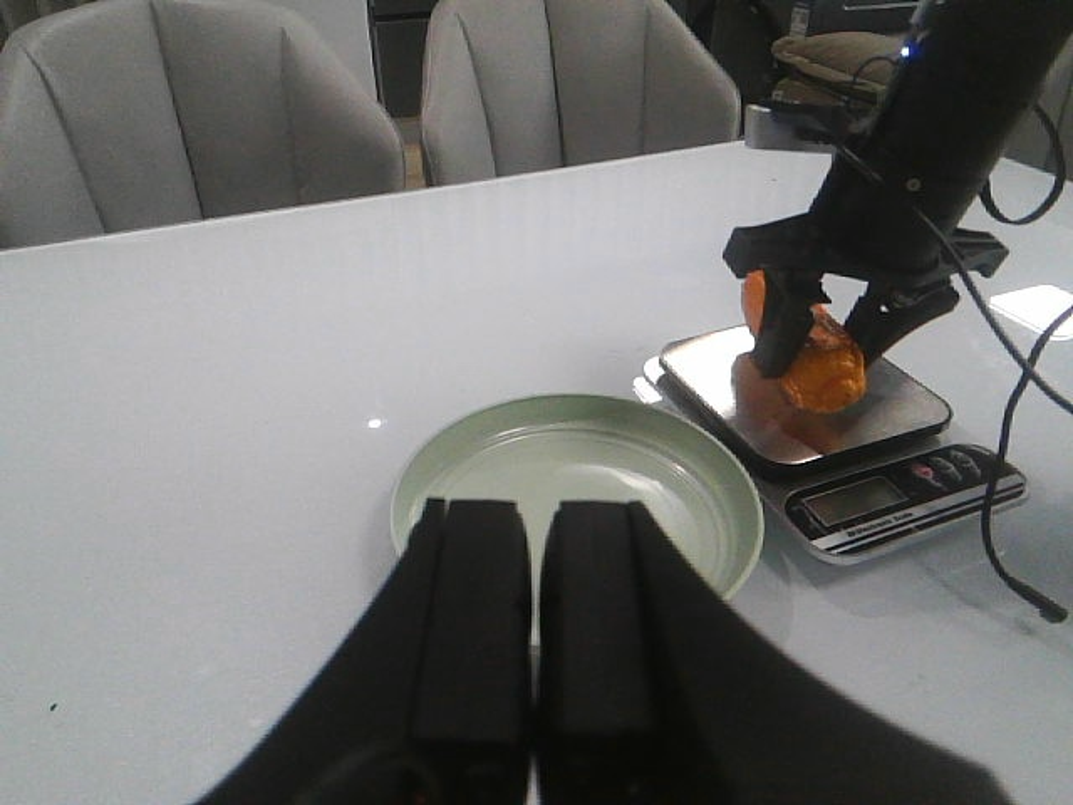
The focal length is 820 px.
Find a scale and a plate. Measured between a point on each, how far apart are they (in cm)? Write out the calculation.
Scale: at (862, 478), depth ≈ 46.0 cm
Plate: at (533, 451), depth ≈ 50.6 cm
Gap across the image ≈ 18.3 cm
Depth gap = 50.6 - 46.0 = 4.6 cm
Straight-line distance = sqrt(gap across the image^2 + depth gap^2) = sqrt(18.3^2 + 4.6^2) = 18.9 cm
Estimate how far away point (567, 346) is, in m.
0.630
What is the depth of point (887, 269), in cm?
41.4
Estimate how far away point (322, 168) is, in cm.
108.3
